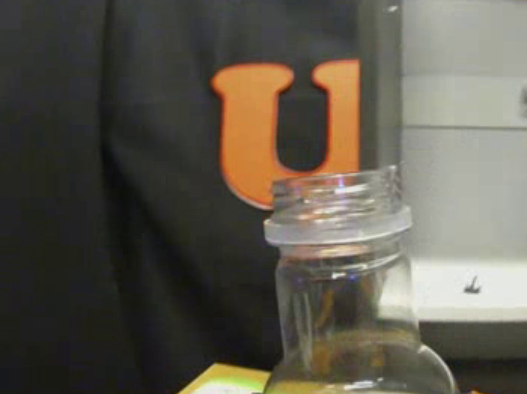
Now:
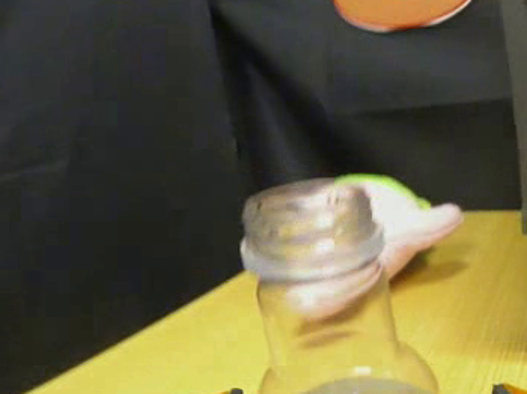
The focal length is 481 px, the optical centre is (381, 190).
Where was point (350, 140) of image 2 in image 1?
[229, 312]
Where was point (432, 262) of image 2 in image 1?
out of view
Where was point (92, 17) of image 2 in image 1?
out of view
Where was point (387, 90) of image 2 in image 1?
[261, 267]
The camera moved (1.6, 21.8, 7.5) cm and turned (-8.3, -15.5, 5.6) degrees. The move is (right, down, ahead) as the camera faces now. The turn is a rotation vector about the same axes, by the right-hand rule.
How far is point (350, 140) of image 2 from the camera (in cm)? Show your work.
Match in image 1: (229, 312)
Lens distortion: too large to triangulate
Estimated depth ≈ 79.5 cm
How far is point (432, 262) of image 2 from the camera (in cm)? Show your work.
Match in image 1: out of view, so can't triangulate
Estimated depth ≈ 53.6 cm
